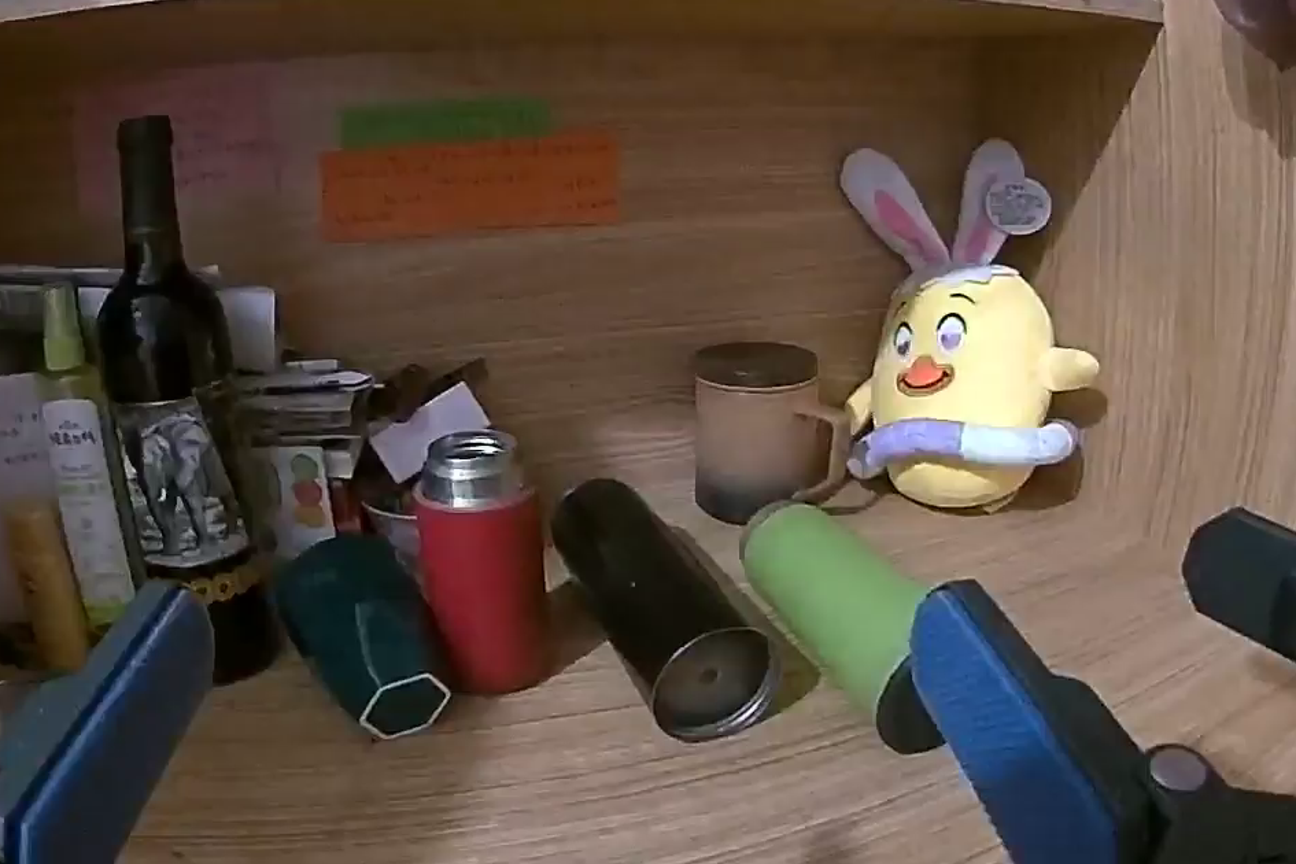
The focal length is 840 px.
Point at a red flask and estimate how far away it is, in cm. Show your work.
Position in the image: (476, 505)
Edges: (421, 568), (541, 556)
Size in the image = sqrt((541 - 421)^2 + (568 - 556)^2) = 121 px
Actual size: about 5.8 cm
Depth = focal length * actual size / size in the image = 840 * 5.8 / 121 = 40.3 cm
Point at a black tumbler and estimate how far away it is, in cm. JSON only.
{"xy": [704, 672], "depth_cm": 36.0}
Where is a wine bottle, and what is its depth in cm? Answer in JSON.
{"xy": [163, 332], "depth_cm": 37.1}
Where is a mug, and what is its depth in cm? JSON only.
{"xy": [757, 406], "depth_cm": 55.4}
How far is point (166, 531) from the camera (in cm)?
37.8
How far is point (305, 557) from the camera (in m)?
0.403
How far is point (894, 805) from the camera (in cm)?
29.8
